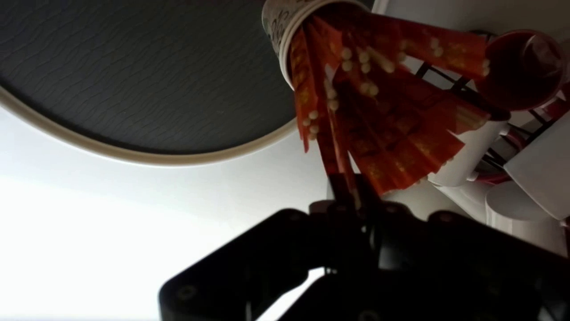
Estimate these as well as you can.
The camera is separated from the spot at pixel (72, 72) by 33.2 centimetres.
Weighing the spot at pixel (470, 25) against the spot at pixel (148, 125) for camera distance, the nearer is the spot at pixel (148, 125).
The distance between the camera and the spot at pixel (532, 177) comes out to 32.8 centimetres.
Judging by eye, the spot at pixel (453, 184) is 44.5 centimetres from the camera.
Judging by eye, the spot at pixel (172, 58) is 35.4 centimetres from the camera.
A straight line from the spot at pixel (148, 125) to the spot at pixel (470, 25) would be 47.3 centimetres long.
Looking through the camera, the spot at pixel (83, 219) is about 46.8 centimetres away.
